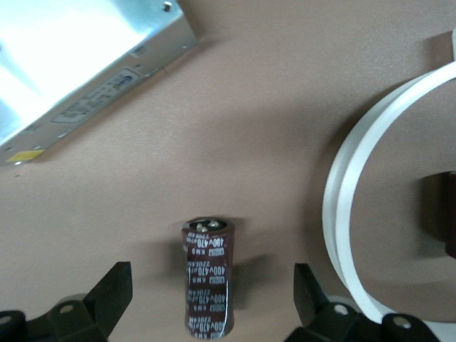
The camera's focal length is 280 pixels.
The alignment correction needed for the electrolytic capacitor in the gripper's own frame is 2 millimetres left and 8 millimetres up.
